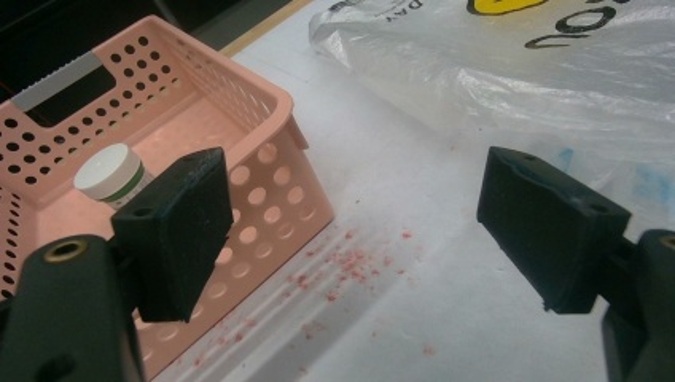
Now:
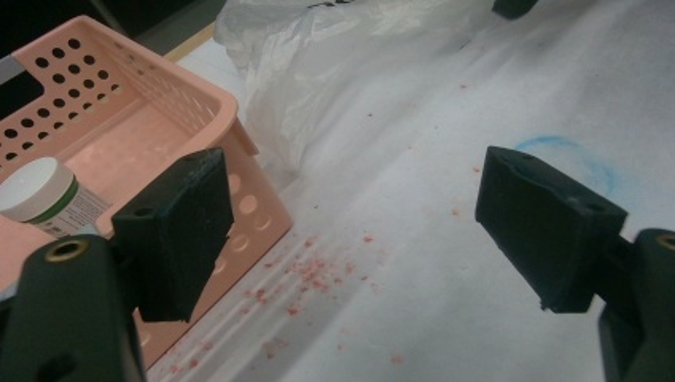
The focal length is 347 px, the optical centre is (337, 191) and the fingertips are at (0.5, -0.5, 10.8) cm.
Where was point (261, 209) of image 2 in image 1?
[307, 200]
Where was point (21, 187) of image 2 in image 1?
[98, 169]
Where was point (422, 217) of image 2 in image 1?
[462, 216]
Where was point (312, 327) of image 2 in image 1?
[349, 313]
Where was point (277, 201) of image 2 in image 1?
[322, 193]
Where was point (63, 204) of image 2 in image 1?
[131, 186]
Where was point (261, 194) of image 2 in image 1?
[308, 186]
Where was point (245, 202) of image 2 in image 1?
[293, 193]
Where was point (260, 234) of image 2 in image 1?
[304, 224]
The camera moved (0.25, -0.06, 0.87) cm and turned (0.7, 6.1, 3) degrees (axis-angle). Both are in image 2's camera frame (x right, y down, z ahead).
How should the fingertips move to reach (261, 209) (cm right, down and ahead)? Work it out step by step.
Match in image 1: (307, 200)
Lens distortion: small
With the camera's turn undone = (307, 200) rotated by (-0.7, -6.1, -3) degrees = (270, 207)
Shift in x = 270 - 261 = 9 px, too small to triangulate
Depth by eye ≈ 16.8 cm
Right of the camera = (x - centre x) * depth / focal length = (261 - 337) * 16.8 / 347 = -3.7 cm
Down from the camera = (y - centre y) * depth / focal length = (209 - 191) * 16.8 / 347 = 0.9 cm
Offset = (right, down, depth) - fingertips = (-3.7, 0.9, 16.8) - (0.5, -0.5, 10.8) = (-4.2, 1.4, 6.0) cm
Between the fingers? no
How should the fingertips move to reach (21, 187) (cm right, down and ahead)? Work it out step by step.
Match in image 1: (98, 169)
Lens distortion: small
With the camera's turn undone = (98, 169) rotated by (-0.7, -6.1, -3) degrees = (38, 186)
Shift in x = 38 - 21 = 17 px
Pixels from centre = 38 - 337 = -299 px
Depth = (focal length * move right - pixels from centre * move ahead) / shift = (347 * 0.25 - (-299) * 0.87) / 17 = (86.75 - (-260.13)) / 17 = 346.88 / 17 = 20.4 cm
Right of the camera ≈ -18.8 cm
Down from the camera ≈ -0.3 cm
Offset = (right, down, depth) - fingertips = (-18.8, -0.3, 20.4) - (0.5, -0.5, 10.8) = (-19.3, 0.2, 9.6) cm
Between the fingers? no
